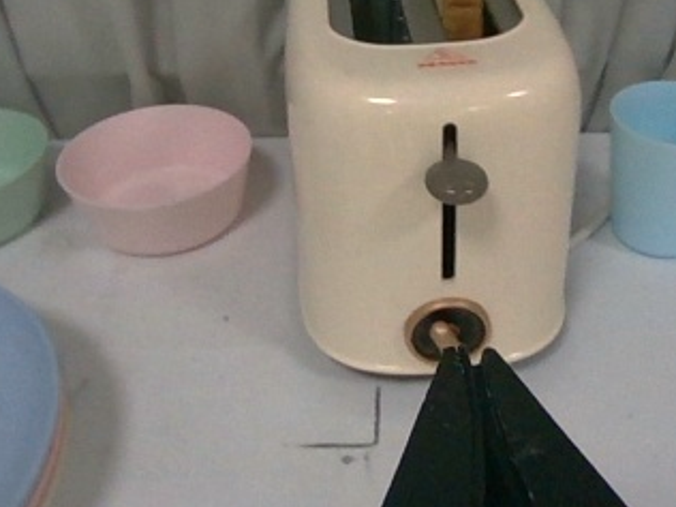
Point (x=508, y=163) or point (x=234, y=334), which one's closer?
point (x=508, y=163)
What is the distance between point (x=433, y=420) and the cream toaster at (x=431, y=167), measured point to point? A rough figure will do. Write 'missing' for anything that's not in the picture.
25 cm
